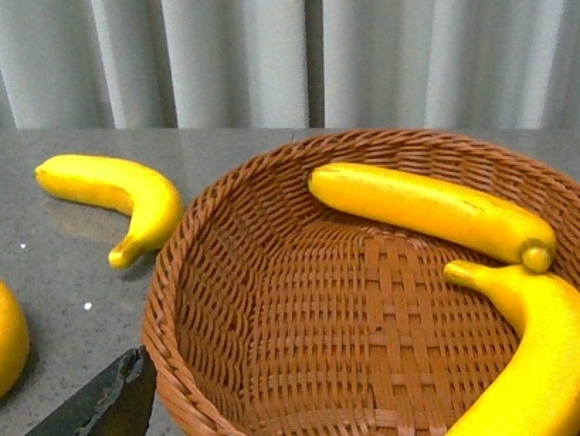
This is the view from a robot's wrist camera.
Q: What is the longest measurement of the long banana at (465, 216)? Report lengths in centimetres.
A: 17.5 cm
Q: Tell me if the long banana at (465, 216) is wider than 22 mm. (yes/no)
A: yes
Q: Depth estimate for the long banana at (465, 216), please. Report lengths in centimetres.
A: 37.0 cm
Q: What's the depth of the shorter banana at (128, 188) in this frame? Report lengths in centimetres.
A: 44.8 cm
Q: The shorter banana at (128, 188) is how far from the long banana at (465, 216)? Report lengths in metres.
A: 0.260 m
